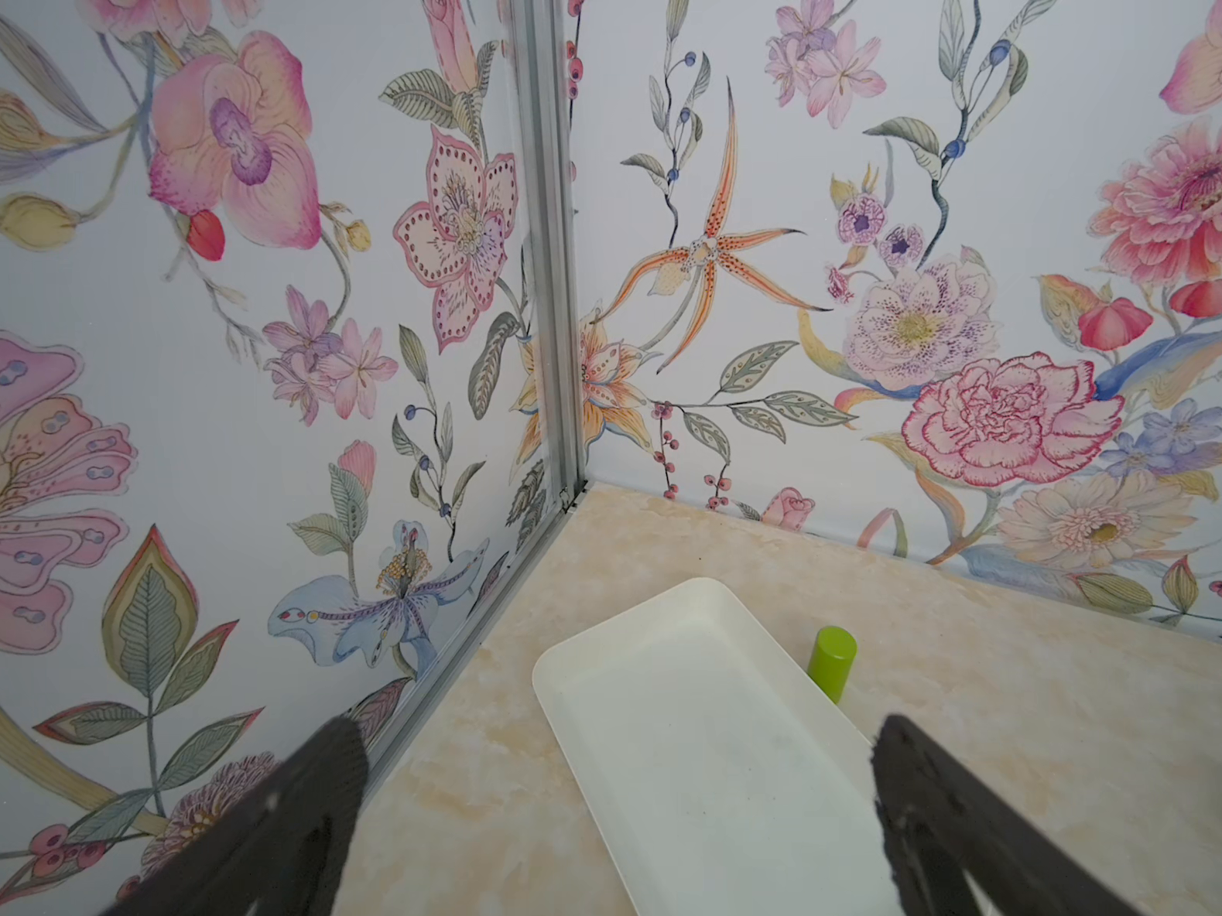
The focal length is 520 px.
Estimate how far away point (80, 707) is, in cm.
24.9
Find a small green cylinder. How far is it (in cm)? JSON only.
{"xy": [832, 659], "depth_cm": 39.5}
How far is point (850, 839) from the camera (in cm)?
34.7
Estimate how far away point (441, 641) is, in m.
0.520
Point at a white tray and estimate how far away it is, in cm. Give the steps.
Position in the image: (718, 759)
Endpoints: (605, 841), (854, 727)
Apparent size = √((854 − 605)² + (841 − 727)²) = 274 px
Real size ≈ 18.7 cm
Distance = focal length × real size ÷ apparent size = 520 × 18.7 ÷ 274 = 35.5 cm
